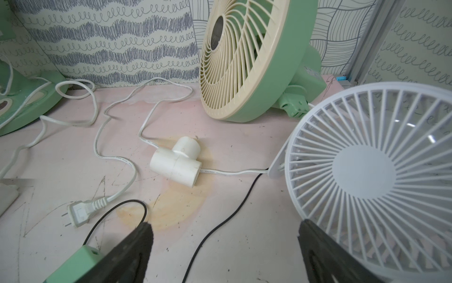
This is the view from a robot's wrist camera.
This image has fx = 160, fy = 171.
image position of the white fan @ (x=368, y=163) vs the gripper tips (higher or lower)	higher
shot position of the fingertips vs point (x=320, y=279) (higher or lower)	higher
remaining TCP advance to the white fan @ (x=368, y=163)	3.4 cm
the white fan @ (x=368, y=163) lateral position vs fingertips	10.5 cm to the right
